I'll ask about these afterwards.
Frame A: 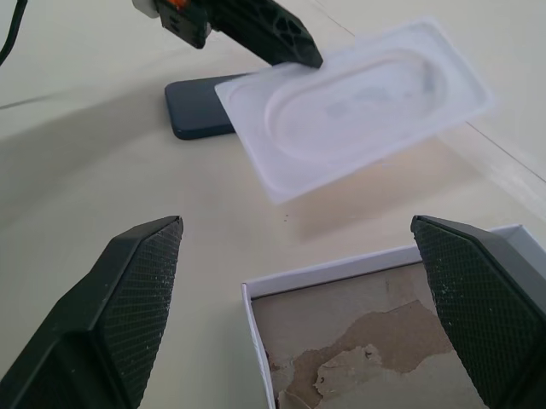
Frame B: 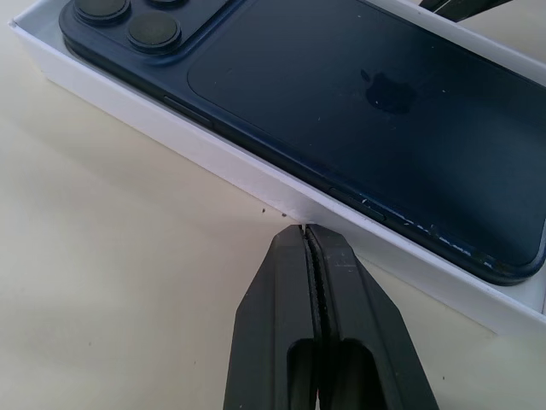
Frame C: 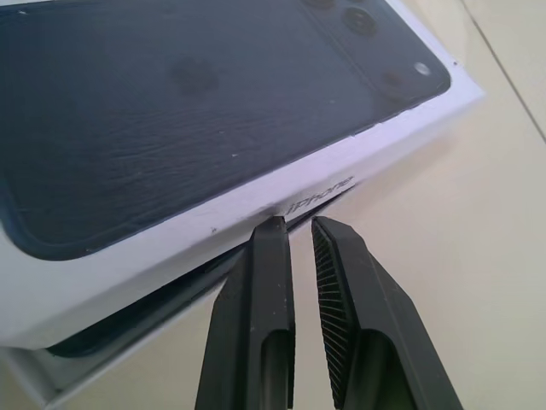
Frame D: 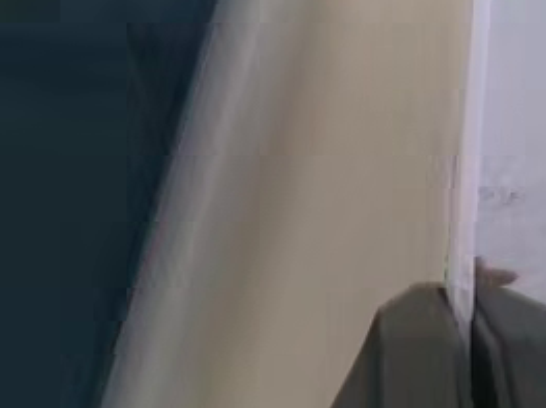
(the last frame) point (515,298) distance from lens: 80 millimeters
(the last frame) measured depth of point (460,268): 95 millimeters
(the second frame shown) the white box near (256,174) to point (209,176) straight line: 21 millimeters
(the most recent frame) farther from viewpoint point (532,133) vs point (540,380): point (532,133)
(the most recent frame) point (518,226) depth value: 115 millimeters
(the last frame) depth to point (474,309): 80 millimeters
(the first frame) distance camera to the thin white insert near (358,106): 221 millimeters
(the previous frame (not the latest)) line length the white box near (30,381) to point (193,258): 54 millimeters
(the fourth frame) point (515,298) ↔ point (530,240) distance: 37 millimeters
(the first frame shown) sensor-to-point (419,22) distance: 235 millimeters
